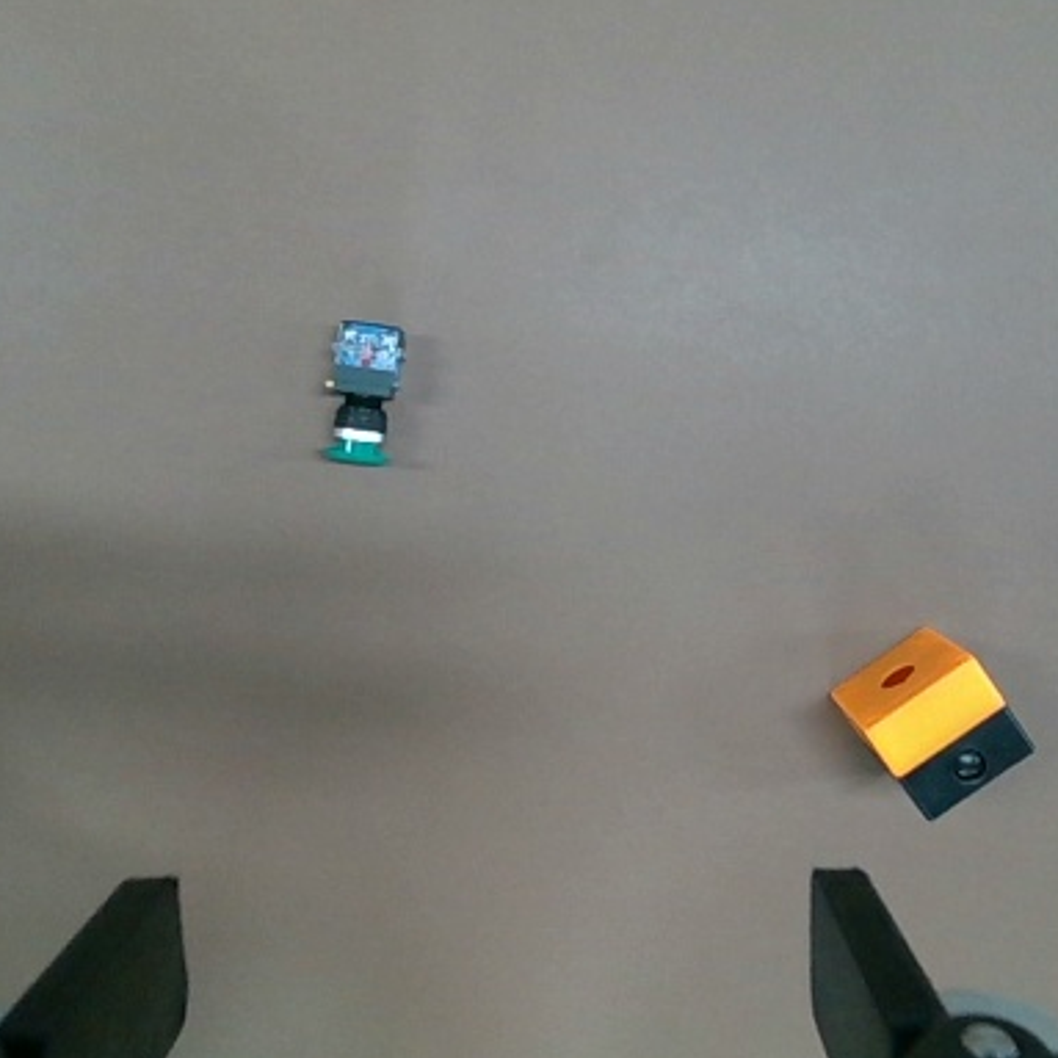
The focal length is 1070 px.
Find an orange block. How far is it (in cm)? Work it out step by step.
Location: (926, 691)
Edges: (862, 737), (974, 660)
Apparent span = √((974 − 862)² + (737 − 660)²) = 136 px
Physical span ≈ 7.2 cm
Depth = focal length × physical span / apparent span = 1070 × 7.2 / 136 = 56.6 cm
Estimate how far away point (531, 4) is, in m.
0.597
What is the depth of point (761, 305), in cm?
62.0
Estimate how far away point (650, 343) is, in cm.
62.1
